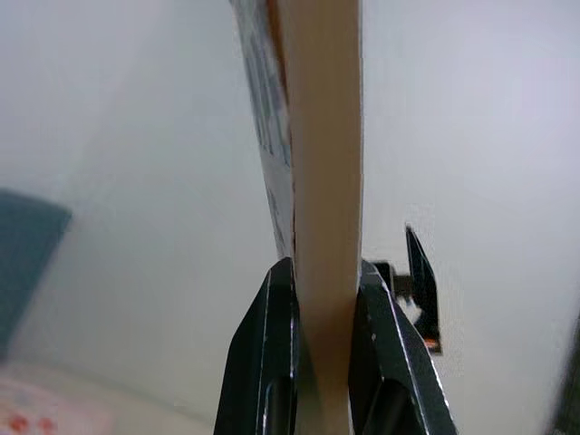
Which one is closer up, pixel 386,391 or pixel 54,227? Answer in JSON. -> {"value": "pixel 386,391"}
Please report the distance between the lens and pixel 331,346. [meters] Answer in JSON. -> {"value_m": 0.077}
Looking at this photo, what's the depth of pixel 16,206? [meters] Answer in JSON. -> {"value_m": 0.778}
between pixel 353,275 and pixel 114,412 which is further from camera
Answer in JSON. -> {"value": "pixel 114,412"}
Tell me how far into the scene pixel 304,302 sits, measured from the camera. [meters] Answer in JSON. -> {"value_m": 0.077}
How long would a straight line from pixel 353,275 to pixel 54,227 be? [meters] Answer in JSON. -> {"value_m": 0.931}
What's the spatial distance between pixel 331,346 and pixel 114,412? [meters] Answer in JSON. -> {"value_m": 0.989}
